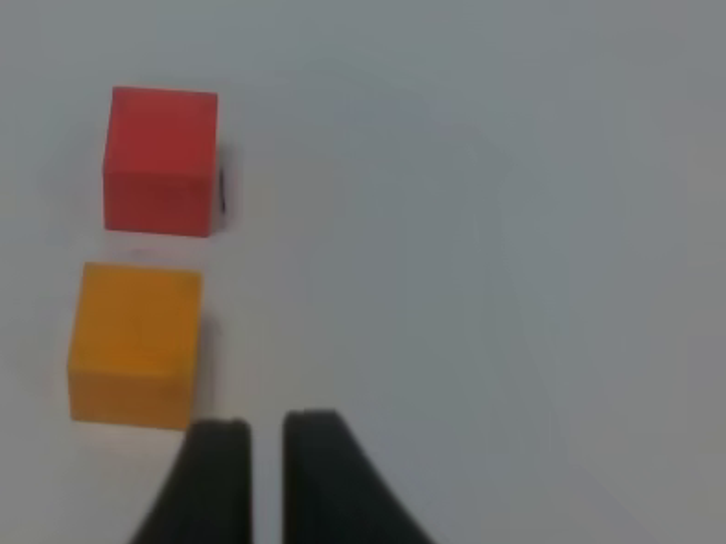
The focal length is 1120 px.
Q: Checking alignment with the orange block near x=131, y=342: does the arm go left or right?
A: My answer: left.
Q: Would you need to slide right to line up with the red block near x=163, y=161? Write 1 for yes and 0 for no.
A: 0
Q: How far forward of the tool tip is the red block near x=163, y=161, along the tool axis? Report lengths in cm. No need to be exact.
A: Still 28 cm.
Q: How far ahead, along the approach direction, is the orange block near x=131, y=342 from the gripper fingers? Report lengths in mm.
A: Around 216 mm to go.
